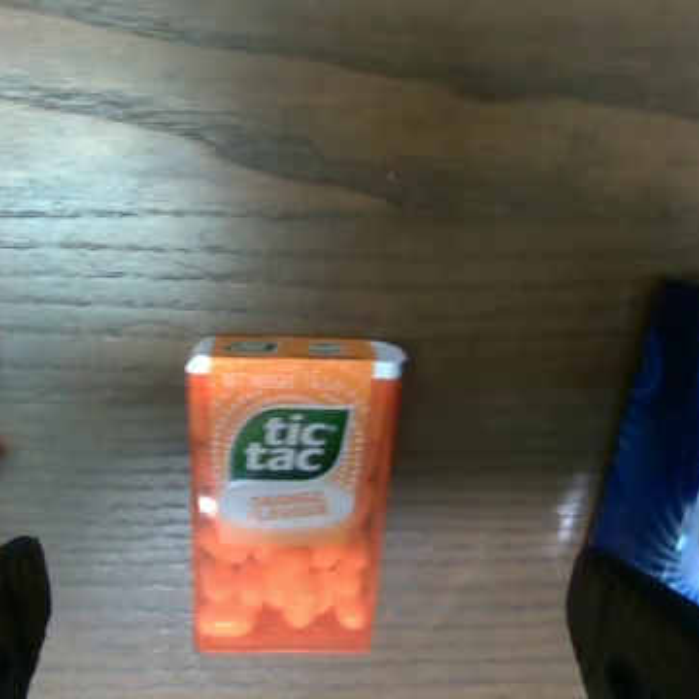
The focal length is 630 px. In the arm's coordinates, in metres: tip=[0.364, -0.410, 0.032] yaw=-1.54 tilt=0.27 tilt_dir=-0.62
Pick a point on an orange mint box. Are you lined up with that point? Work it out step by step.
Orange mint box: pixel (294, 397)
Spot straight below the gripper: (284, 513)
Gap right in the image ≈ 0.002 m
Gap up in the image ≈ 0.023 m
Image right, in the arm's axes = (cos(yaw), sin(yaw)) = (cos(-1.54), sin(-1.54)) = (0.031, -1.000)
Image up, in the arm's axes = (-sin(yaw), cos(yaw)) = (1.000, 0.031)
Move = gap right × image right + gap up × image up = 0.002 × (0.031, -1.000) + 0.023 × (1.000, 0.031) = (0.023, -0.001) m
New position = tip + move = (0.364, -0.410) + (0.023, -0.001) = (0.387, -0.411) m
Distance to move = √(0.023² + (-0.001)²) = 0.023 m
Lined up (within 0.02 m)? 0.023 ≥ 0.02, so no
